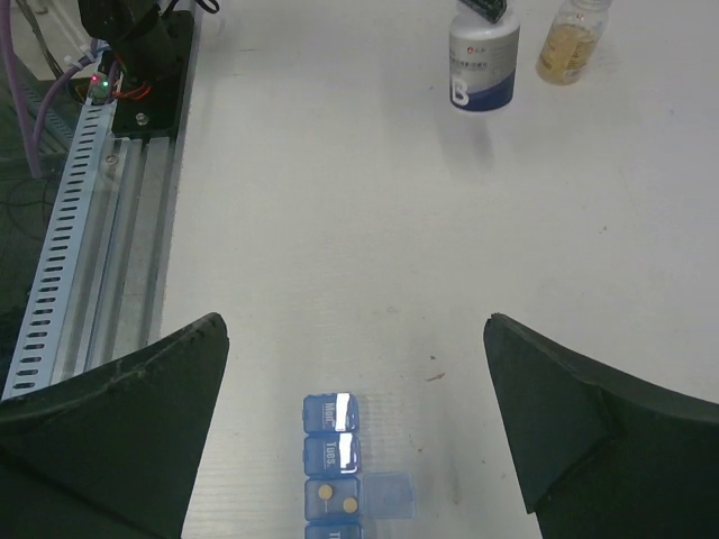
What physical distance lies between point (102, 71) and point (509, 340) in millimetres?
582

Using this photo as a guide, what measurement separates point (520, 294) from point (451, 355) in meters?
0.084

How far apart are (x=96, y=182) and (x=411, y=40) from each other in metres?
0.389

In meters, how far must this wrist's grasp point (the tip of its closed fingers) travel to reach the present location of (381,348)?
0.221

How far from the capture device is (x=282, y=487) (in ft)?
1.059

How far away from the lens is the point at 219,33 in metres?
0.536

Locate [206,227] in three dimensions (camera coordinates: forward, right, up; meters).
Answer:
(0.418, -0.149, 0.043)

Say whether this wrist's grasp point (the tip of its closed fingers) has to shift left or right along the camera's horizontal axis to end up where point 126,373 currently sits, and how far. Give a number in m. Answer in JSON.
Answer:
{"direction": "left", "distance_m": 0.048}

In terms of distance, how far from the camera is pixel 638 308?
1.221 ft

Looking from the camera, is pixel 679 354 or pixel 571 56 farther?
pixel 571 56

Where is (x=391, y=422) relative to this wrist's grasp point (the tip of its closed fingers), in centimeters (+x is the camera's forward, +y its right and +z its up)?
(19.0, 2.5, -9.9)

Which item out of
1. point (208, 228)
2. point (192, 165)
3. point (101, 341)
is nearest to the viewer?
point (101, 341)

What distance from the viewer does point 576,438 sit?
89 millimetres

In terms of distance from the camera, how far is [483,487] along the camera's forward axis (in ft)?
1.046

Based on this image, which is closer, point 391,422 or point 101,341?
point 391,422

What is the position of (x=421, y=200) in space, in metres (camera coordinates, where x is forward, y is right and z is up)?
(0.424, 0.059, 0.070)

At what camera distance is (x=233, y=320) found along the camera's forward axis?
379 millimetres

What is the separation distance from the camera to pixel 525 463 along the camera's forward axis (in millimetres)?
116

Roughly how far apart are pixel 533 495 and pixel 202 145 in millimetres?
453

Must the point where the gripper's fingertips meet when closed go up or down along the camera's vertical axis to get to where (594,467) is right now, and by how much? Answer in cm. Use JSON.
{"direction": "down", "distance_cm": 1.9}

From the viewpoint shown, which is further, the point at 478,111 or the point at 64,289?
the point at 64,289

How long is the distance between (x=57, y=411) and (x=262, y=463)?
0.951 ft

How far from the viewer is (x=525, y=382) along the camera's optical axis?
0.116m

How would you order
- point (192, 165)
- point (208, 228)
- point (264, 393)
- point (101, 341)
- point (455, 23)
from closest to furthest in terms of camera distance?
point (455, 23) < point (264, 393) < point (101, 341) < point (208, 228) < point (192, 165)

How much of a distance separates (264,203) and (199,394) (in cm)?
32.4

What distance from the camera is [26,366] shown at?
37.0 centimetres

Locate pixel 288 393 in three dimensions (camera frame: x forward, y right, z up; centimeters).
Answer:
(35.2, -5.9, -9.7)
